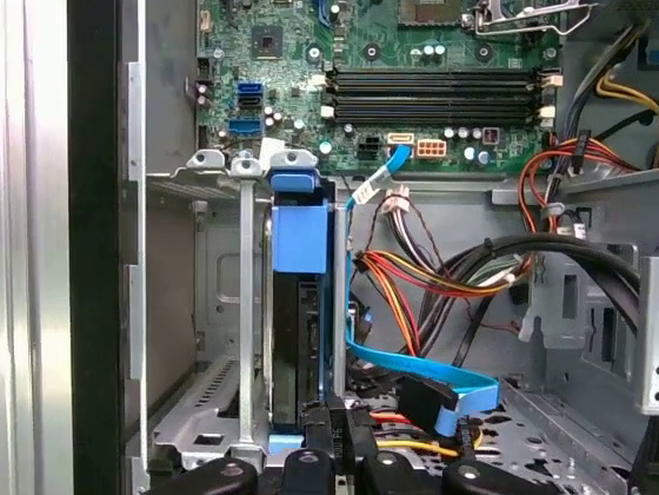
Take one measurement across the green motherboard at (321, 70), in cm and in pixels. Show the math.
Physical size ≈ 22.6 cm
Edges: (199, 70), (545, 70)
Apparent size = 545 - 199 = 346 px
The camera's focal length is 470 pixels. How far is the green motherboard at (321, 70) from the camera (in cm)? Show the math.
Distance = focal length · physical size / apparent size = 470 · 22.6 / 346 = 30.7 cm
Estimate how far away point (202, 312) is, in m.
0.343
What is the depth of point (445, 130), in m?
0.305
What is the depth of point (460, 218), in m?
0.328
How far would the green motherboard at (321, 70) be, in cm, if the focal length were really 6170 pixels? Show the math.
Distance = focal length · physical size / apparent size = 6170 · 22.6 / 346 = 403.0 cm
